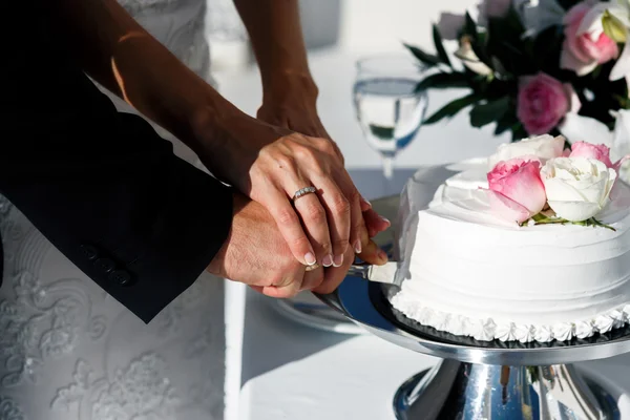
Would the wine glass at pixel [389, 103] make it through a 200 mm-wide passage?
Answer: yes
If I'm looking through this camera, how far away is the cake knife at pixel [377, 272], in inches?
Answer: That's 49.4 in.
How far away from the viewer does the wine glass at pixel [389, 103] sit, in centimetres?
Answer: Looks like 171.4 cm.
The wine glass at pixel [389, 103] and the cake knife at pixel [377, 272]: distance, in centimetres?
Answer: Straight line: 49.8 cm.
